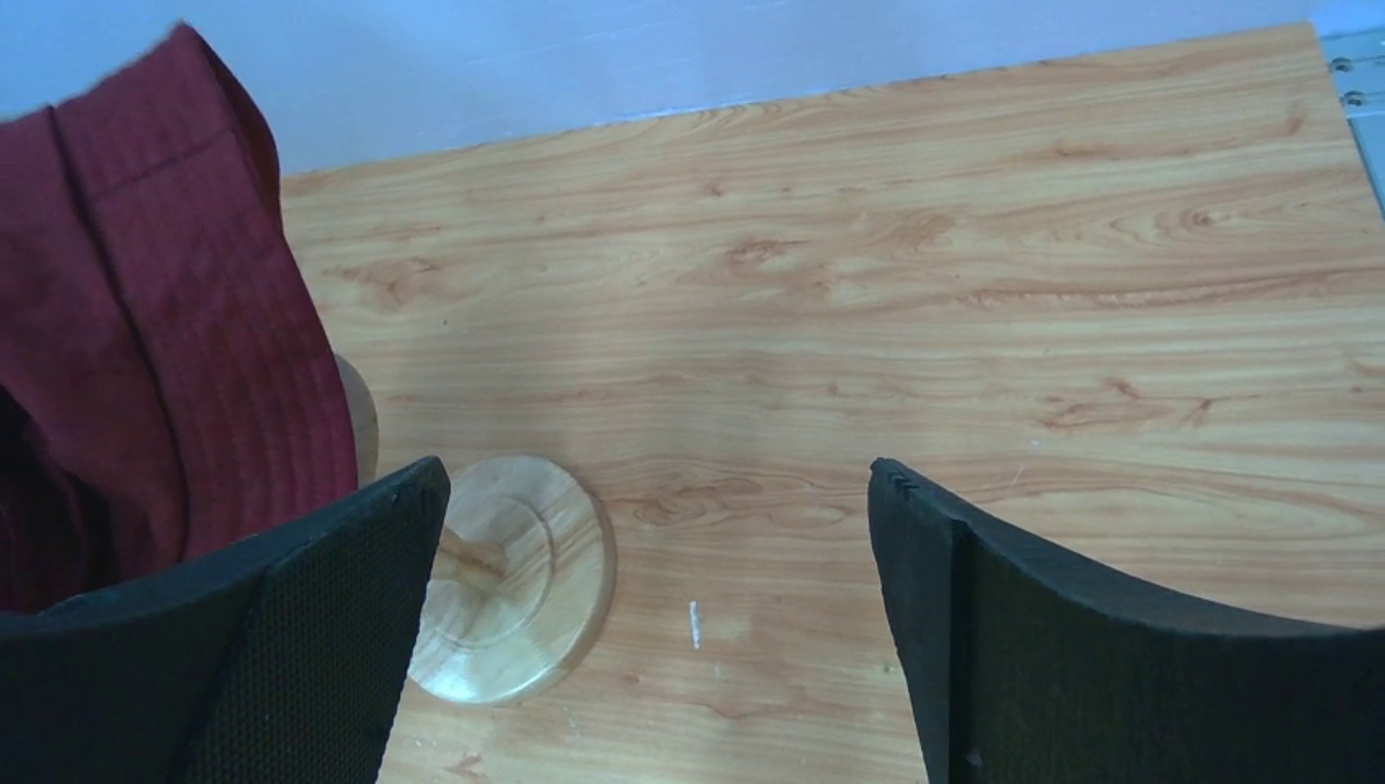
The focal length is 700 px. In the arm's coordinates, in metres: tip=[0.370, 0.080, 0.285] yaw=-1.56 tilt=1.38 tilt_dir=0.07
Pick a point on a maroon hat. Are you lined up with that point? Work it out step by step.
Maroon hat: at (175, 420)
Spot straight below the gripper: (817, 658)
Offset right in the picture ≈ -0.158 m
Offset up in the picture ≈ 0.038 m
Picture right, in the arm's axes = (cos(yaw), sin(yaw)) = (cos(-1.56), sin(-1.56)) = (0.011, -1.000)
Picture up, in the arm's axes = (-sin(yaw), cos(yaw)) = (1.000, 0.011)
Move = offset right × picture right + offset up × picture up = -0.158 × (0.011, -1.000) + 0.038 × (1.000, 0.011) = (0.036, 0.158) m
New position = tip + move = (0.370, 0.080) + (0.036, 0.158) = (0.406, 0.238) m
Length of the move = √(0.036² + 0.158²) = 0.162 m
Lined up (within 0.02 m)? 0.162 ≥ 0.02, so no
